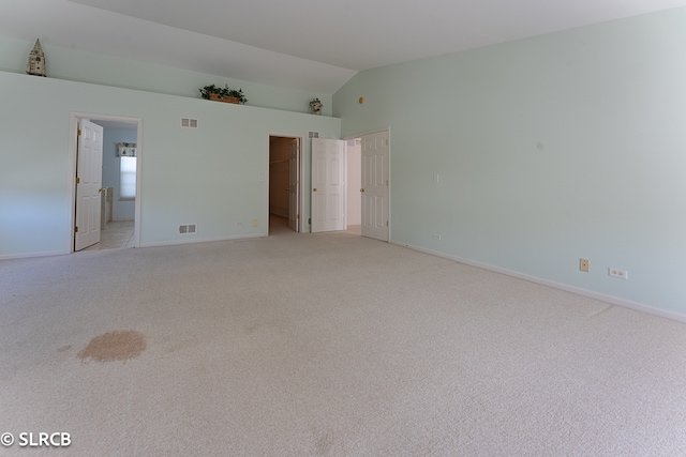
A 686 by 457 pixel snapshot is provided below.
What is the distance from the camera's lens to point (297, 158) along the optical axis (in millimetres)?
6527

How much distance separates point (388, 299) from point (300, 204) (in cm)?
420

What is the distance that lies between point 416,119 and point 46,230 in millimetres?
5645

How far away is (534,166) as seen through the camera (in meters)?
3.33

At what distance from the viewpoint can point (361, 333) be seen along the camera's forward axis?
210cm

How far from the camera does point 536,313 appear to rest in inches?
98.8

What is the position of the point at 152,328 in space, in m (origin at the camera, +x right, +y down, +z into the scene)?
(-1.34, 0.70, 2.14)

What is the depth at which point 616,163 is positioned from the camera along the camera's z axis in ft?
9.00

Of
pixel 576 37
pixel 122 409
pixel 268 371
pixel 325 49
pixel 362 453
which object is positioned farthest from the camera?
pixel 325 49

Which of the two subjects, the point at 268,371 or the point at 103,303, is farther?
the point at 103,303

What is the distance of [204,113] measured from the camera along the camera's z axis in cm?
526

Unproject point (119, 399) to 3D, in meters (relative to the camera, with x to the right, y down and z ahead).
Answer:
(-1.03, 0.79, 1.40)

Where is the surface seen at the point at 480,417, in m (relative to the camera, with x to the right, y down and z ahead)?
(0.60, 0.83, 1.33)

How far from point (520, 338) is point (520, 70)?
2978 mm

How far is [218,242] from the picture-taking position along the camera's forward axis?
5.38 metres

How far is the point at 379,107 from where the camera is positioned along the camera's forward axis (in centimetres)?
558

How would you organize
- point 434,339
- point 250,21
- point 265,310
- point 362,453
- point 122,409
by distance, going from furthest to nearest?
point 250,21, point 265,310, point 434,339, point 122,409, point 362,453

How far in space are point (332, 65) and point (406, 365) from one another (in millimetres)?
5586

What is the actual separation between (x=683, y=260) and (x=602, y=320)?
83 centimetres

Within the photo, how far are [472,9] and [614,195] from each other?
228 centimetres

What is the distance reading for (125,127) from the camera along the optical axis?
7672 millimetres

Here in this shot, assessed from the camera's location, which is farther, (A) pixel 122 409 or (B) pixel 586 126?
(B) pixel 586 126

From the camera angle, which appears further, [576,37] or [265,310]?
[576,37]
